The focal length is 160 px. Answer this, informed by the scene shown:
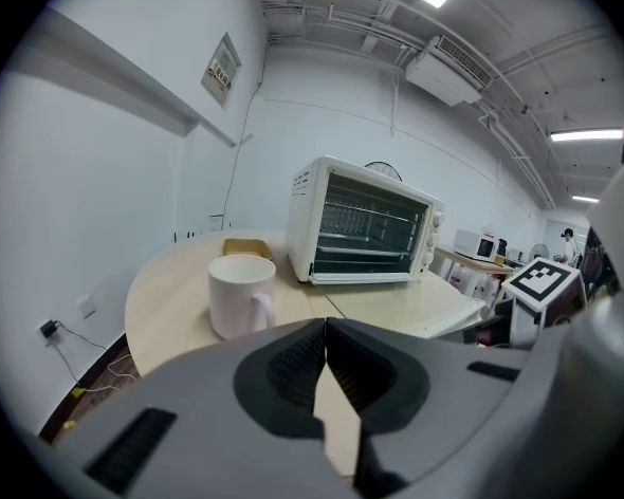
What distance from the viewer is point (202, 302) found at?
0.22m

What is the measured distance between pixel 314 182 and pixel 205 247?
40.3 cm

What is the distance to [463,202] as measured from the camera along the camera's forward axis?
1.82 meters

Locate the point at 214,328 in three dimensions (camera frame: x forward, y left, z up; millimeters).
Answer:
(184, 130, -105)

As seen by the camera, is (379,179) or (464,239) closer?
(379,179)

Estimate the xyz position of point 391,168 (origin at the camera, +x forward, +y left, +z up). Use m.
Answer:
(1.261, -0.729, 0.746)

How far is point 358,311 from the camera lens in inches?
10.91

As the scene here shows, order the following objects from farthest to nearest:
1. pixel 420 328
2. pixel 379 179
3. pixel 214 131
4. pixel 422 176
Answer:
pixel 422 176, pixel 214 131, pixel 379 179, pixel 420 328

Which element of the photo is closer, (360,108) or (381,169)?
(381,169)

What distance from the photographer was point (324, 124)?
1.53 meters

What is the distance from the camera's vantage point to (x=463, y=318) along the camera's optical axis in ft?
0.84

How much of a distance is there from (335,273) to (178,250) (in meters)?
0.45

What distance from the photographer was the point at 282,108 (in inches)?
56.98

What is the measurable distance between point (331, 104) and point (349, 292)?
6.987 feet

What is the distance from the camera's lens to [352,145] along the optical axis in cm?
160.3

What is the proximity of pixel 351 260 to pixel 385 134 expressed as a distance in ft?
6.58

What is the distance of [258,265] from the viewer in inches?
7.95

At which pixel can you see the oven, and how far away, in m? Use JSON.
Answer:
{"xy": [364, 226], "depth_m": 0.604}
